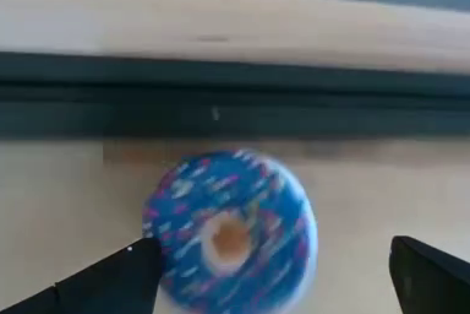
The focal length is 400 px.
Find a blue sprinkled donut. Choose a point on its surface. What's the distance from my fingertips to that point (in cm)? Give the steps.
Where the fingertips would meet: pixel (279, 257), depth ≈ 11.0 cm
Blue sprinkled donut: pixel (228, 218), depth ≈ 10.6 cm
Ahead = object depth - fingertip depth = 10.6 - 11.0 = -0.4 cm
Right of the fingertips ≈ -1.4 cm
Down from the fingertips ≈ -1.1 cm
Straight-line distance = √(ahead² + right² + down²) = √((-0.4)² + (-1.4)² + (-1.1)²) = 1.8 cm
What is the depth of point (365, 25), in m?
0.130
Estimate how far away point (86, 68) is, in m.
0.095
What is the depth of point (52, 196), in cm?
11.1
